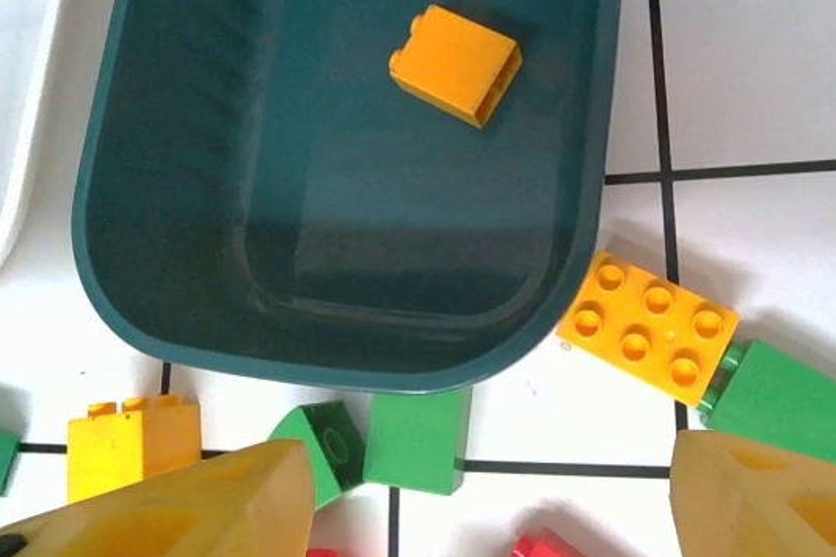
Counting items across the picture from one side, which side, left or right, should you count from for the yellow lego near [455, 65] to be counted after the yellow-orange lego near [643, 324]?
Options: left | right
right
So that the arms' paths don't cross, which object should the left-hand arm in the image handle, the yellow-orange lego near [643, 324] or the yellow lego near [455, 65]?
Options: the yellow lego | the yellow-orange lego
the yellow lego
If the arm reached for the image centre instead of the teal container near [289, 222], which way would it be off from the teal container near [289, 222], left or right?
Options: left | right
right
